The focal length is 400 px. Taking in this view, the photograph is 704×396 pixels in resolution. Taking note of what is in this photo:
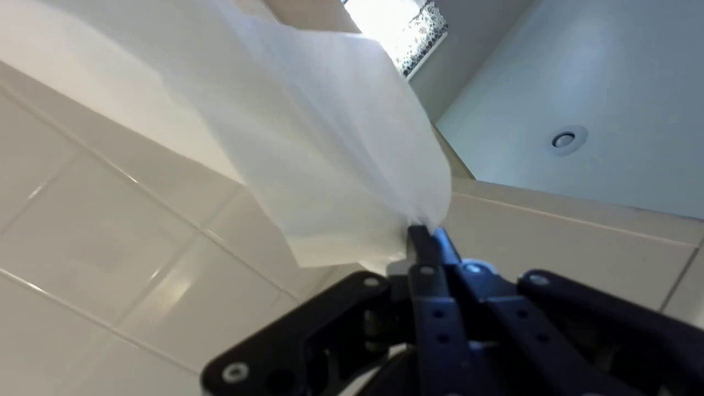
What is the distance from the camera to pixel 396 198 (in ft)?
0.540

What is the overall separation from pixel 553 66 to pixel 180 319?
2265mm

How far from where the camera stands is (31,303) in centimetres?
32.3

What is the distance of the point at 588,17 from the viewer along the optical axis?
7.022 ft

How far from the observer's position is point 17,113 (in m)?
0.307

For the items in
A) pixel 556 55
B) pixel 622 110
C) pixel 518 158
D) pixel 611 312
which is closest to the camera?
pixel 611 312

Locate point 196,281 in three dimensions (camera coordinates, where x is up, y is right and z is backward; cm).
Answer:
(-7.7, -15.2, -38.7)

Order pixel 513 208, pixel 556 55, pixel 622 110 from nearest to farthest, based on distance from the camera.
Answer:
pixel 513 208
pixel 622 110
pixel 556 55

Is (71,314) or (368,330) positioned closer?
(368,330)

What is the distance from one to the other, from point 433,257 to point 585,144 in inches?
74.11

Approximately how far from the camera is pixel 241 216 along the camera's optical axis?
40.4cm

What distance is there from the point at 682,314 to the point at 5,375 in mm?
473

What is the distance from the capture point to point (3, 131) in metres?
0.304

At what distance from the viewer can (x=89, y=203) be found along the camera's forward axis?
13.37 inches

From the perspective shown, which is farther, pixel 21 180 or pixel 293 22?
pixel 293 22

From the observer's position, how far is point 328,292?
11.4cm

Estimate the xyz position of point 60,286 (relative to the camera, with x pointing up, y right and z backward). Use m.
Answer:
(-0.071, -0.243, -0.333)

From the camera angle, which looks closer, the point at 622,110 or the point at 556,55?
the point at 622,110

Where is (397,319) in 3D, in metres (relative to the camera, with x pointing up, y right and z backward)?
(-0.037, 0.013, -0.124)

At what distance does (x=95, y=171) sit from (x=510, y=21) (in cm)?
283.5

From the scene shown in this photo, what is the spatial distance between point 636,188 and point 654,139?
0.739ft

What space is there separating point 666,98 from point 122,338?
1.970 meters

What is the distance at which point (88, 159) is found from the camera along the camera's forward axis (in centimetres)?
33.6
